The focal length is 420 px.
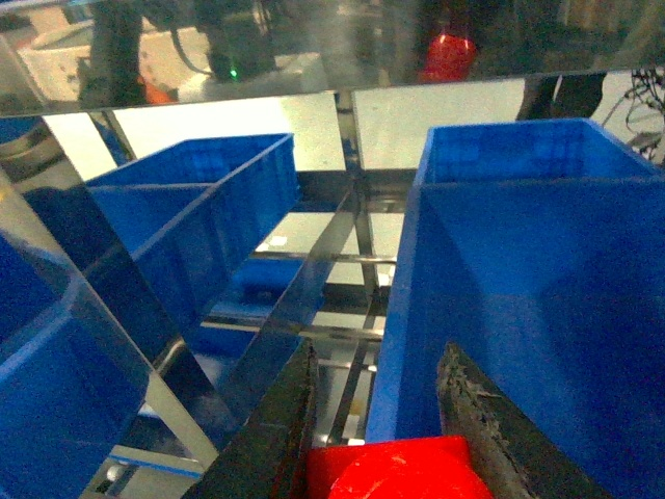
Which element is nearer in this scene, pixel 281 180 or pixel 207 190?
pixel 207 190

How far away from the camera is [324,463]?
7.9 cm

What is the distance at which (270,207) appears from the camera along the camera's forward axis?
2.969 feet

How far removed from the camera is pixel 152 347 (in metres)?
0.314

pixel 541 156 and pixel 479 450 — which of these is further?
pixel 541 156

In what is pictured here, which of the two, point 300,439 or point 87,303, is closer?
point 300,439

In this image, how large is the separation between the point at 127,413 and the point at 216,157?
0.777m

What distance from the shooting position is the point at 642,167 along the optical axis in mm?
577

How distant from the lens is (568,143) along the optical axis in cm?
86.8

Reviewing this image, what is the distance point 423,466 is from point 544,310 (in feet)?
1.820

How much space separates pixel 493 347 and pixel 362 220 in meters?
0.583

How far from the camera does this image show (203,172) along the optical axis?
1.131 m

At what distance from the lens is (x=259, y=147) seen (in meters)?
1.055

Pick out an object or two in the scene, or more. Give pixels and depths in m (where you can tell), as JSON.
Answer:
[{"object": "large blue plastic bin", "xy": [520, 270]}, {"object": "bright red plastic block", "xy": [395, 474], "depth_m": 0.071}]

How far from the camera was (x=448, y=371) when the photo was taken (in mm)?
88

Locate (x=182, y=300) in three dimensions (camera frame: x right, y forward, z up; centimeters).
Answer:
(-21.5, 57.8, -5.9)

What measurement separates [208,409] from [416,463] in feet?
1.171

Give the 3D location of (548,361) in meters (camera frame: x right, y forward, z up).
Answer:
(0.250, 0.486, -0.121)
